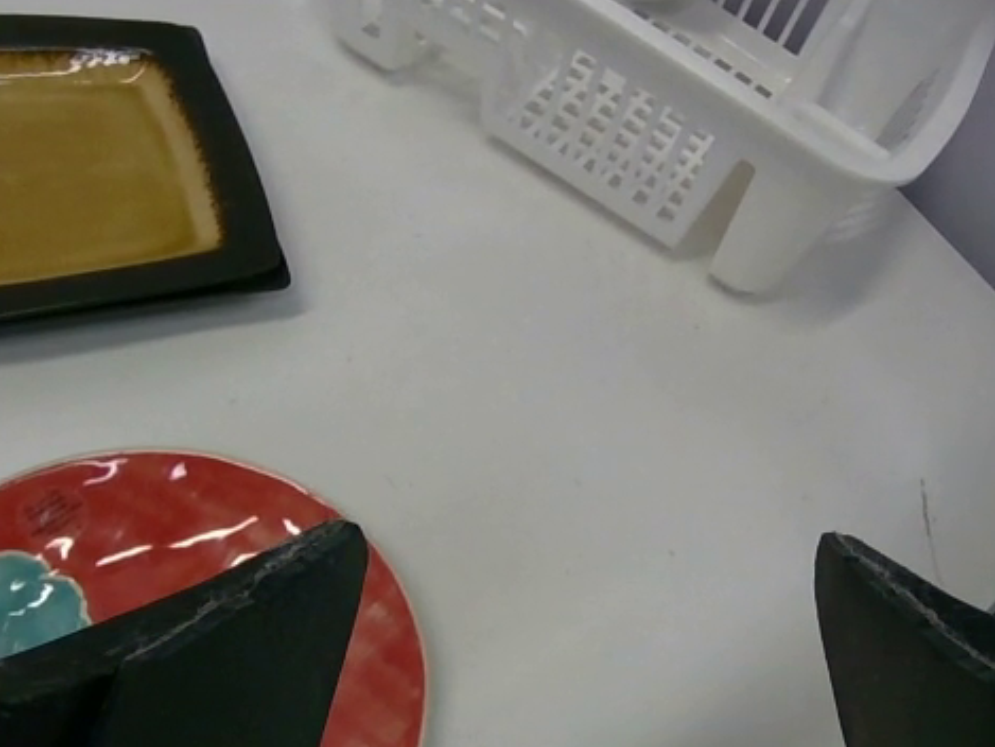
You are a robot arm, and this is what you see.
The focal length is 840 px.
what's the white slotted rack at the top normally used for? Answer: drying washed dishes
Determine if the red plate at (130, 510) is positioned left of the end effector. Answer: yes
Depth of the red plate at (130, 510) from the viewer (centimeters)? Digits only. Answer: 35
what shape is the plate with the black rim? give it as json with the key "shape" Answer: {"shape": "square"}
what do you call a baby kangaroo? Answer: a joey
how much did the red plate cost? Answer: can't tell from the photo
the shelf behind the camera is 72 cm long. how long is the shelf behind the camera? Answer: the shelf behind the camera is 72 cm long.
